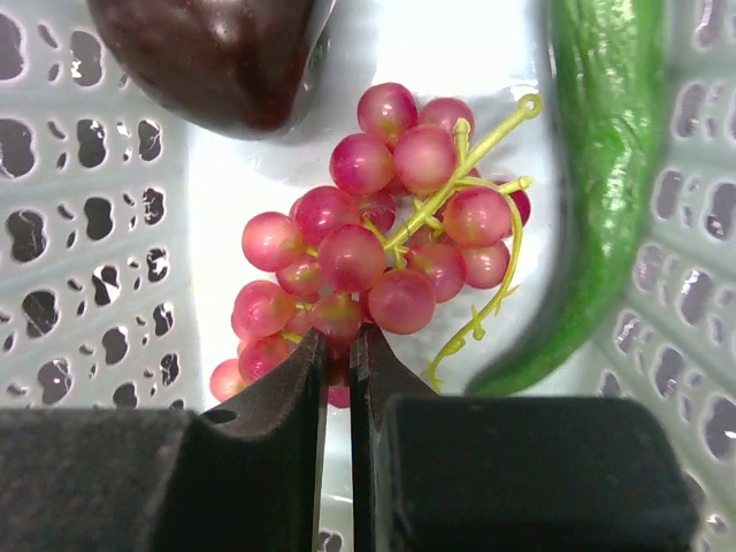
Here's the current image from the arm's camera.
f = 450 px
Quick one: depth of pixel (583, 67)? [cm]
Around 11.6 centimeters.
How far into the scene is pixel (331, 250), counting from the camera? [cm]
Roughly 12.6 centimeters.
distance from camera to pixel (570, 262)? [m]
Depth: 0.143 meters.
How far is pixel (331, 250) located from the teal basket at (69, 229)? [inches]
2.9 inches or so.
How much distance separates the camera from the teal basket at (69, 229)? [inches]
The camera is 4.9 inches from the teal basket at (69, 229).
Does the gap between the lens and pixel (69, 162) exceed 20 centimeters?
no
